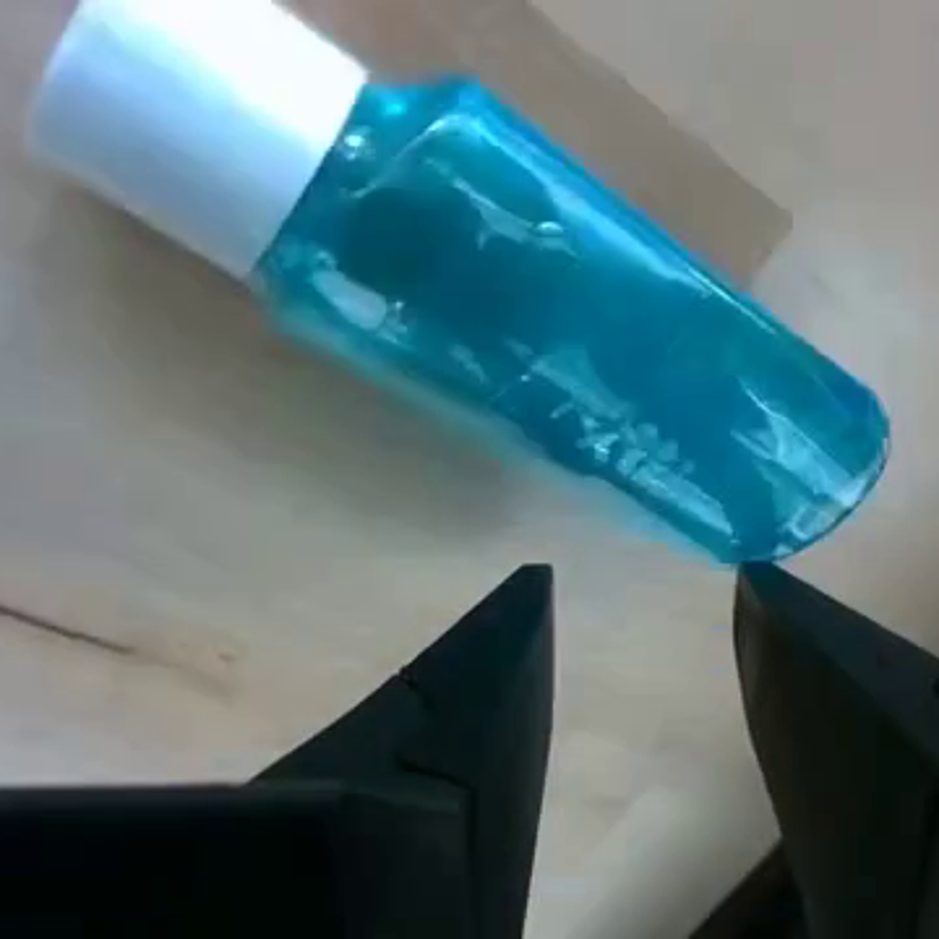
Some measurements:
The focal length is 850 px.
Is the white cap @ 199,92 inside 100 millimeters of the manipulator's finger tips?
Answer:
yes
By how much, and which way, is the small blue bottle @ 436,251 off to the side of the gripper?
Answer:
2 centimeters to the left
